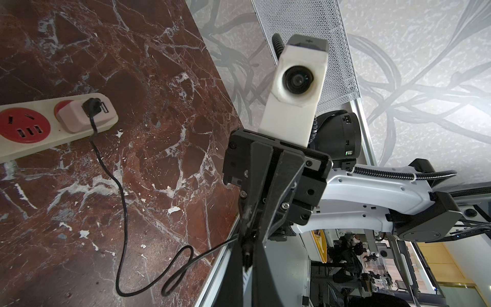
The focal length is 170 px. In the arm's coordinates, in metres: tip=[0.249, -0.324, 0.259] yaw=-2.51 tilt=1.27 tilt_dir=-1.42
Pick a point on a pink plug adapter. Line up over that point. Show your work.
Pink plug adapter: at (70, 114)
Spot straight below the gripper: (80, 257)
Offset right in the picture ~ -0.079 m
Offset up in the picture ~ 0.126 m
Picture right, in the arm's axes = (cos(yaw), sin(yaw)) = (cos(-2.51), sin(-2.51)) = (-0.807, -0.590)
Picture up, in the arm's axes = (-sin(yaw), cos(yaw)) = (0.590, -0.807)
Move = offset right * picture right + offset up * picture up = -0.079 * (-0.807, -0.590) + 0.126 * (0.590, -0.807) = (0.138, -0.055) m
Goal = tip + move = (0.249, -0.324) + (0.138, -0.055) = (0.387, -0.379) m
Length of the move = sqrt(0.138**2 + (-0.055)**2) = 0.149 m
Lined up to begin with (within 0.02 m)? 0.149 >= 0.02, so no
